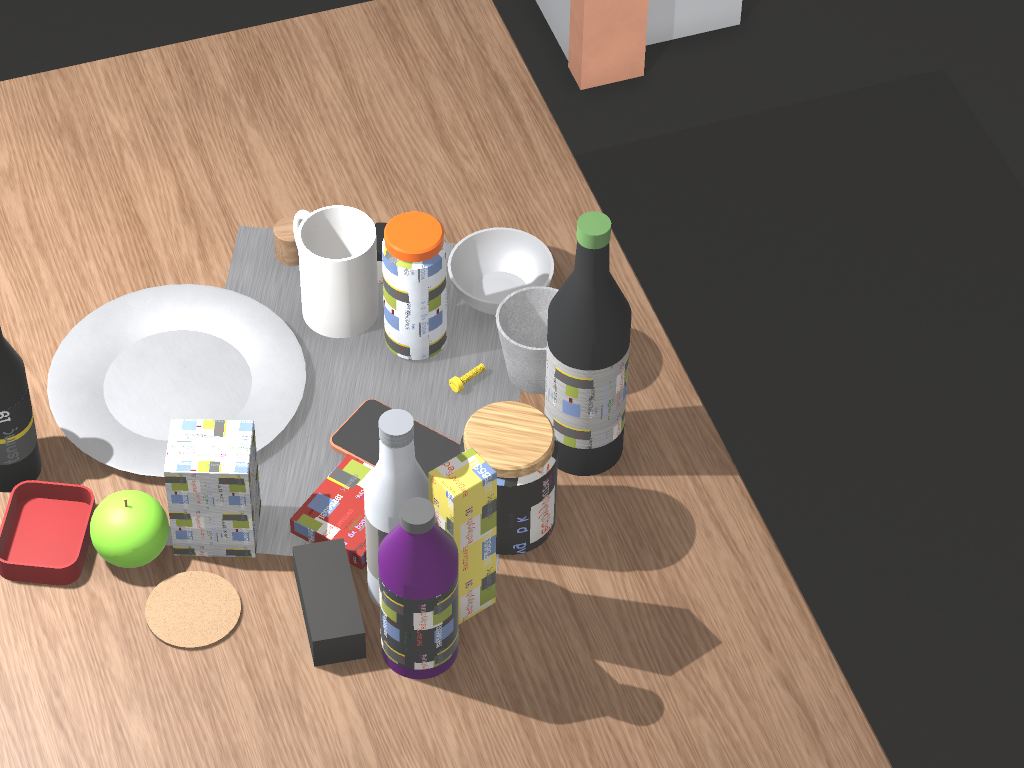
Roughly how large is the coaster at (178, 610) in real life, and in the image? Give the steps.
True span ~ 8.6 cm
Endpoints: (145, 610), (240, 610)
Span in the image = 240 - 145 = 95 px
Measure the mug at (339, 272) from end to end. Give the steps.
True span ~ 12.9 cm
Endpoints: (332, 206), (346, 337)
Span in the image = sqrt((346 - 332)**2 + (337 - 206)**2) = 132 px
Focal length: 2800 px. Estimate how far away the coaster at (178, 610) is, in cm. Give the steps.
Distance from the camera = focal length * true span / span in the image = 2800 * 8.6 / 95 = 253.5 cm
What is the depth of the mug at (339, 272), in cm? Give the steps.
Distance from the camera = focal length * true span / span in the image = 2800 * 12.9 / 132 = 273.6 cm
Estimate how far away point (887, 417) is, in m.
3.88
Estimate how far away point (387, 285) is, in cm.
267.7
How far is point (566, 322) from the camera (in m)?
2.51
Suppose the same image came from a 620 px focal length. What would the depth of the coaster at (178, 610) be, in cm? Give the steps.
Distance from the camera = focal length * true span / span in the image = 620 * 8.6 / 95 = 56.1 cm
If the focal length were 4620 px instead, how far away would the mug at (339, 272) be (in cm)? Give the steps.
Distance from the camera = focal length * true span / span in the image = 4620 * 12.9 / 132 = 451.5 cm
